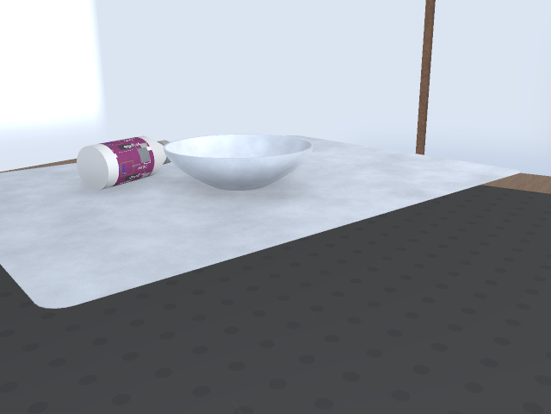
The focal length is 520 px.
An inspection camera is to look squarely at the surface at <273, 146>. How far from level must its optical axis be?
~38°
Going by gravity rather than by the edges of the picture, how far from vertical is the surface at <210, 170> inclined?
~41°
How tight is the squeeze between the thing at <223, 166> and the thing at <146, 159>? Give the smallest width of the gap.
~2.1 cm
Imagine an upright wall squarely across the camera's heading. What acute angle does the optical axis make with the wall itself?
~74°
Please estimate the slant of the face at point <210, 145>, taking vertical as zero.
~36°
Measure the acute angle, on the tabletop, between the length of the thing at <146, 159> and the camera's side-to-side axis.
~60°
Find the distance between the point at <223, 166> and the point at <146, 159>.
~13.6 cm
